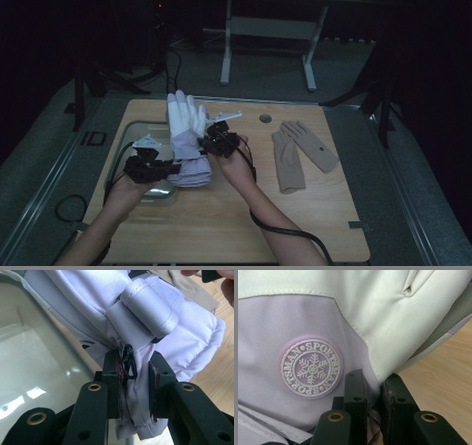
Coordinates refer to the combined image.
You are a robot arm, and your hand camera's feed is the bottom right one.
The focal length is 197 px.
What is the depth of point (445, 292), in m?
0.087
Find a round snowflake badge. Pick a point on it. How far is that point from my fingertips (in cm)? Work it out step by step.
Where the fingertips would meet: at (367, 389), depth ≈ 11.2 cm
Round snowflake badge: at (312, 367), depth ≈ 9.0 cm
Ahead = object depth − fingertip depth = 9.0 − 11.2 = -2.2 cm
Right of the fingertips ≈ -2.7 cm
Down from the fingertips ≈ -1.1 cm
Distance = √(ahead² + right² + down²) = √((-2.2)² + (-2.7)² + (-1.1)²) = 3.7 cm
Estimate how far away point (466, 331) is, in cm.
31.7
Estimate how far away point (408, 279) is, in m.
0.088
